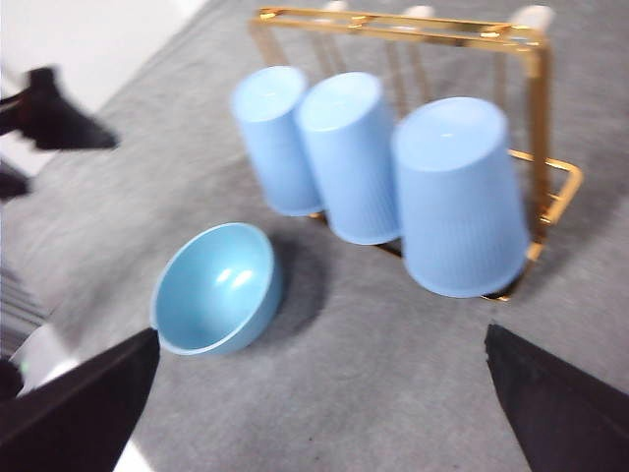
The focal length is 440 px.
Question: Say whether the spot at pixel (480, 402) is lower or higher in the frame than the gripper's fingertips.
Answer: lower

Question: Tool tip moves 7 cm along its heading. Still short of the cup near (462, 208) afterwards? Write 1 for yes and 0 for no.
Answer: 1

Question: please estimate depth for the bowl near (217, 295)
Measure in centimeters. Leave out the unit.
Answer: 42.1

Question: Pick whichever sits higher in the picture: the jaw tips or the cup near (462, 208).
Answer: the cup near (462, 208)

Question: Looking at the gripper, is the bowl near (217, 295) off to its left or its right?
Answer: left

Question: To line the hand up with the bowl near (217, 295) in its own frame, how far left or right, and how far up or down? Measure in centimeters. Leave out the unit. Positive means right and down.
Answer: -10.0, +13.4

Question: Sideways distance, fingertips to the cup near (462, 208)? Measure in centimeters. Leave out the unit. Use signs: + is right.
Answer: +7.5

